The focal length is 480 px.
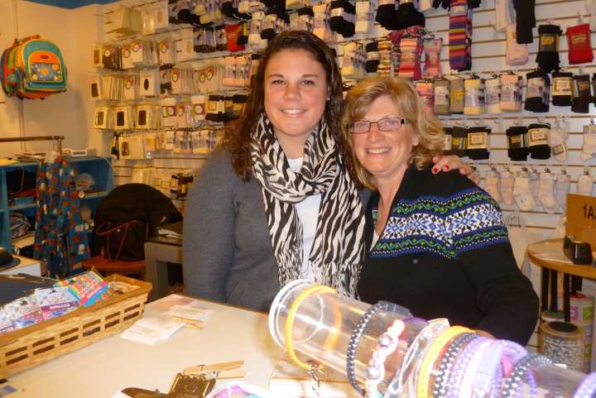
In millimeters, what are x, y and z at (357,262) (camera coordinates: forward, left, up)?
(1767, -217, -233)

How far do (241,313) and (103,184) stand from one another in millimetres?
4913

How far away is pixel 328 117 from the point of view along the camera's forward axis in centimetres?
196

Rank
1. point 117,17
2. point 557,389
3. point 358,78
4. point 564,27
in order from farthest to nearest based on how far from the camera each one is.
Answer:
point 117,17 > point 358,78 > point 564,27 > point 557,389

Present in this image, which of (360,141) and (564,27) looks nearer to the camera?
(360,141)

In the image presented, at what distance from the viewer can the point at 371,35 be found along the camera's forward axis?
3990mm

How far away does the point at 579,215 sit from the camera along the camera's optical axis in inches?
116

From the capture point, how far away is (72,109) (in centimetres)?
603

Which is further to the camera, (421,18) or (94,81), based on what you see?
(94,81)

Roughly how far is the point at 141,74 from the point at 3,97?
151 cm

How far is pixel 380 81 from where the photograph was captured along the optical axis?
165 centimetres

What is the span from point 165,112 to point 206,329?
13.9 ft

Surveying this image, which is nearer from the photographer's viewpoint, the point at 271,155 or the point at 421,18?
the point at 271,155

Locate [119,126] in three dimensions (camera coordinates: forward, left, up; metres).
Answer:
(5.59, 2.07, 0.84)

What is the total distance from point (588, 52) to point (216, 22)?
128 inches

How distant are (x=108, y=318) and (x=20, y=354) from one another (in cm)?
24

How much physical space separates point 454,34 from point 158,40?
3273 millimetres

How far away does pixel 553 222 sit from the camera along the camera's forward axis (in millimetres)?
3455

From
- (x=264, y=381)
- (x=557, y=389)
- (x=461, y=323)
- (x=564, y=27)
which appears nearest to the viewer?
(x=557, y=389)

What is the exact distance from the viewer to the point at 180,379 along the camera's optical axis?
1.03 meters

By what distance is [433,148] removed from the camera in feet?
5.50

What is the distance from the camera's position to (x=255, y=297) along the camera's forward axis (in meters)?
1.74

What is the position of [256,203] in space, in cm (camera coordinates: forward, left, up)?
(178, 15, -2)
